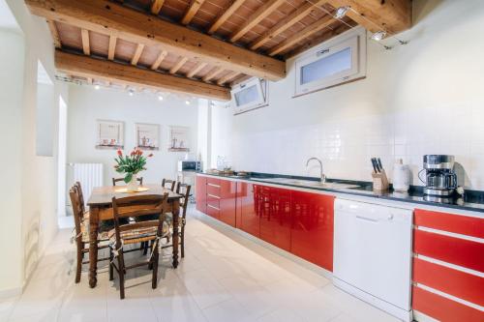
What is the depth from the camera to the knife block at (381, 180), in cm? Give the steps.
Edges: (382, 170), (382, 192)
True size across the view ≈ 20.7 cm
Apparent size = 192 − 170 = 22 px
Focal length ≈ 230 px
Distance from the camera = focal length × true size / apparent size = 230 × 20.7 / 22 = 216.4 cm
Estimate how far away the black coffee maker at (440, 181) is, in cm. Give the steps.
Edges: (439, 154), (439, 202)
True size across the view ≈ 36.6 cm
Apparent size = 202 − 154 = 48 px
Distance from the camera = focal length × true size / apparent size = 230 × 36.6 / 48 = 175.4 cm
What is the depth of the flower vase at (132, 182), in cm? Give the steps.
Edges: (132, 174), (135, 192)
True size across the view ≈ 21.5 cm
Apparent size = √((135 − 132)² + (192 − 174)²) = 18 px
Distance from the camera = focal length × true size / apparent size = 230 × 21.5 / 18 = 274.7 cm
